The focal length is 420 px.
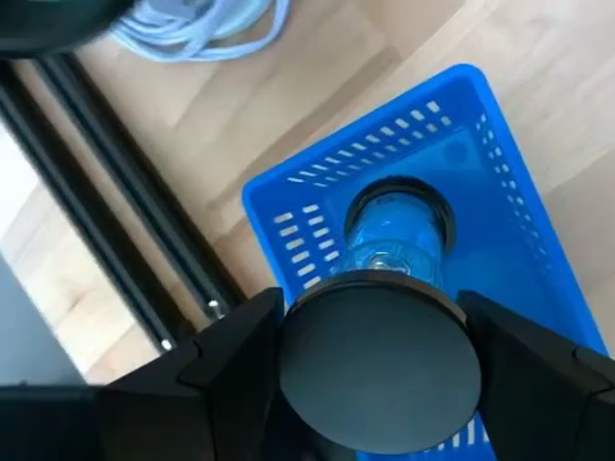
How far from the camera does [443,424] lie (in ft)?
0.28

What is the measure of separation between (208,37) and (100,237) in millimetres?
156

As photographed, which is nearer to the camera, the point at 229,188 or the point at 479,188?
the point at 479,188

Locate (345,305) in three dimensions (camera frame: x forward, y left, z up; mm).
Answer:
(85, -8, -15)

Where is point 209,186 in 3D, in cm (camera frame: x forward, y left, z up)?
(27.1, 6.3, 2.8)

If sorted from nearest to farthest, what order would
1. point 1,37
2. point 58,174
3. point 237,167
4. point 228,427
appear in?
point 228,427 < point 1,37 < point 237,167 < point 58,174

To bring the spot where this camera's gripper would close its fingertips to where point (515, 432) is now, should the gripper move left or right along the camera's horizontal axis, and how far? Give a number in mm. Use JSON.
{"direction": "right", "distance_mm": 23}

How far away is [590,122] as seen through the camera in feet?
0.58

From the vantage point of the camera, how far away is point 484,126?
0.532 feet

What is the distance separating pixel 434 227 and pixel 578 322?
0.06m

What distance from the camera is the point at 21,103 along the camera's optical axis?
315 mm

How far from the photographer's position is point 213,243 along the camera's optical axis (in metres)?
0.28

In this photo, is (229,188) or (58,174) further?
(58,174)

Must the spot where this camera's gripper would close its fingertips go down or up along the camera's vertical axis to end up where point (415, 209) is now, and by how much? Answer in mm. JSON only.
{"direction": "up", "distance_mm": 28}

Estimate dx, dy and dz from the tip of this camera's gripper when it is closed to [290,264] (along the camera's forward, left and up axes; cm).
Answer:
(8.9, 2.4, 0.4)

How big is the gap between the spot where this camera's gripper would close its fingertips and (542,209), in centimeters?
7.8

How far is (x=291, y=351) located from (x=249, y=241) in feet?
0.59

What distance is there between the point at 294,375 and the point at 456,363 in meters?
0.04

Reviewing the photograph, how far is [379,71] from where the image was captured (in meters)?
0.21

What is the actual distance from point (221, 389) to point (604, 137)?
0.19 m

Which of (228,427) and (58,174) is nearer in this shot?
(228,427)

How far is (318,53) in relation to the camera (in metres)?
0.22

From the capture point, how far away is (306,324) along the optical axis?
0.09 metres

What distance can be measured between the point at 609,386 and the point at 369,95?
0.607ft

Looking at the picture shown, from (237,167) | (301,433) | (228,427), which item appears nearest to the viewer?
(228,427)

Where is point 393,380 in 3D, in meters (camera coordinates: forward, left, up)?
(0.086, -0.018, -0.032)

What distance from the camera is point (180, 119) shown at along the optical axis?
10.69 inches
